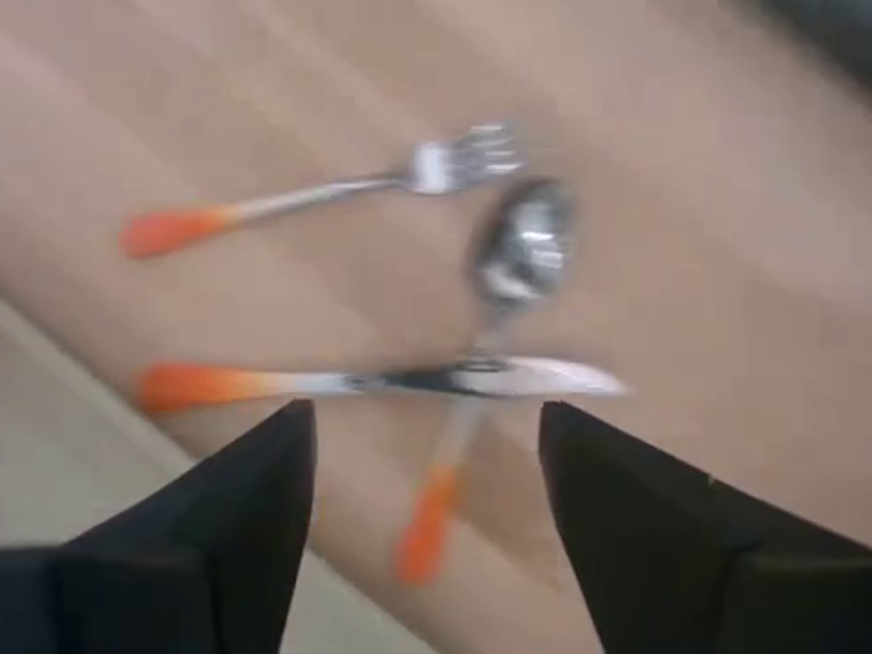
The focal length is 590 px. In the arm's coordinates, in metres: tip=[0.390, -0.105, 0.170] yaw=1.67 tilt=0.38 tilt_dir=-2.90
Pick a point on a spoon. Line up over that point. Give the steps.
Spoon: at (507, 264)
Where the gripper would land: (426, 370)
Error right in the picture: about 0.038 m
Error up in the picture: about 0.050 m
Picture right, in the arm's axes = (cos(yaw), sin(yaw)) = (cos(1.67), sin(1.67)) = (-0.099, 0.995)
Picture up, in the arm's axes = (-sin(yaw), cos(yaw)) = (-0.995, -0.099)
Move = error right * picture right + error up * picture up = 0.038 * (-0.099, 0.995) + 0.050 * (-0.995, -0.099) = (-0.054, 0.033) m
New position = tip + move = (0.390, -0.105) + (-0.054, 0.033) = (0.336, -0.072) m
Distance to move = sqrt((-0.054)^2 + 0.033^2) = 0.063 m
Lined up before the move (within 0.02 m)? 0.063 >= 0.02, so no
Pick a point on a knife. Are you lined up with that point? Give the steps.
Knife: at (384, 380)
Where the gripper would land: (426, 370)
Error right in the picture: about -0.020 m
Error up in the picture: about -0.005 m
Picture right, in the arm's axes = (cos(yaw), sin(yaw)) = (cos(1.67), sin(1.67)) = (-0.099, 0.995)
Picture up, in the arm's axes = (-sin(yaw), cos(yaw)) = (-0.995, -0.099)
Move = error right * picture right + error up * picture up = -0.020 * (-0.099, 0.995) + (-0.005) * (-0.995, -0.099) = (0.007, -0.019) m
New position = tip + move = (0.390, -0.105) + (0.007, -0.019) = (0.397, -0.124) m
Distance to move = sqrt(0.007^2 + (-0.019)^2) = 0.02025 m
Lined up (within 0.02 m)? 0.02025 >= 0.02, so no
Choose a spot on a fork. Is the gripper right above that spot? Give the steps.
Fork: at (329, 191)
Where the gripper would land: (426, 370)
Error right in the picture: about -0.047 m
Error up in the picture: about 0.086 m
Picture right, in the arm's axes = (cos(yaw), sin(yaw)) = (cos(1.67), sin(1.67)) = (-0.099, 0.995)
Picture up, in the arm's axes = (-sin(yaw), cos(yaw)) = (-0.995, -0.099)
Move = error right * picture right + error up * picture up = -0.047 * (-0.099, 0.995) + 0.086 * (-0.995, -0.099) = (-0.081, -0.055) m
New position = tip + move = (0.390, -0.105) + (-0.081, -0.055) = (0.309, -0.160) m
Distance to move = sqrt((-0.081)^2 + (-0.055)^2) = 0.098 m
Lined up (within 0.02 m)? 0.098 >= 0.02, so no
